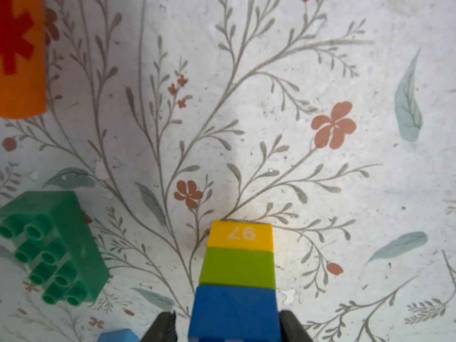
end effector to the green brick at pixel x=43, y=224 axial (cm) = 3.2
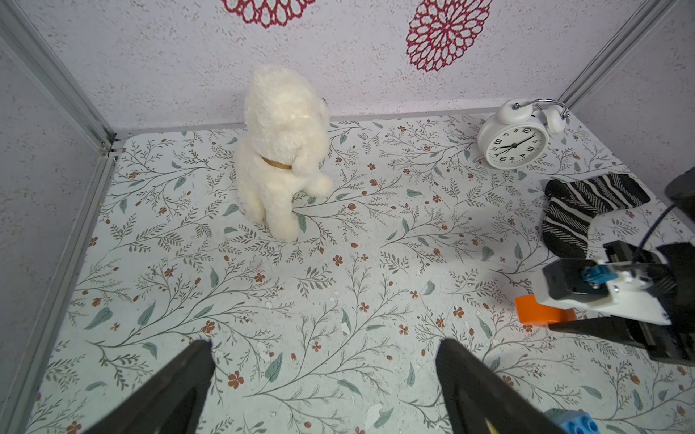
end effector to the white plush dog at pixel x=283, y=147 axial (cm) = 23.0
